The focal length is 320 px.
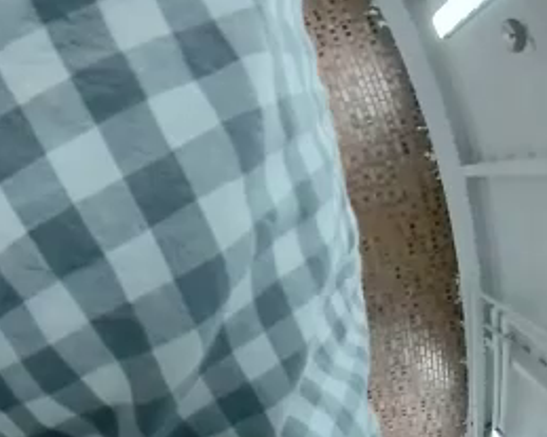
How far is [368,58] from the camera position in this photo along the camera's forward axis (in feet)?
10.702

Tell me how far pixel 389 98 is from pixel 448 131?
28.03 inches

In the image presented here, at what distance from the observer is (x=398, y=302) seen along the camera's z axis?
3484mm

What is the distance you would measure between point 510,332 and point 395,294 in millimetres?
1455

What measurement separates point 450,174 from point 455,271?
3.525 ft

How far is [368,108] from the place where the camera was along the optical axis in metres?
3.293

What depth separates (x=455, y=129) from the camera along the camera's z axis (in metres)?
3.374

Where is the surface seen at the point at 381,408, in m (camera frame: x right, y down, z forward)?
(1.510, 2.366, 3.613)

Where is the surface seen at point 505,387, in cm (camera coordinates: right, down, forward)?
(304.9, 185.1, 327.1)

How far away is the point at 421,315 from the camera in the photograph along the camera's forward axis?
11.578 ft

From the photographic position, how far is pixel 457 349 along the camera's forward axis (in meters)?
3.629

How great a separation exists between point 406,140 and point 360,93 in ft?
2.112

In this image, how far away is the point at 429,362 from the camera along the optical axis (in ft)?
11.837

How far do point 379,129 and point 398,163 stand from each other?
38.2 centimetres

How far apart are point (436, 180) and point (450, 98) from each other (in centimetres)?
88.9

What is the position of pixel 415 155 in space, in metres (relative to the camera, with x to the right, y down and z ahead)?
(1.438, -0.699, 3.373)

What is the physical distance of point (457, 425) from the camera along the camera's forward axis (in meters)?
3.763

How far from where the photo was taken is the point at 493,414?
348.0 cm
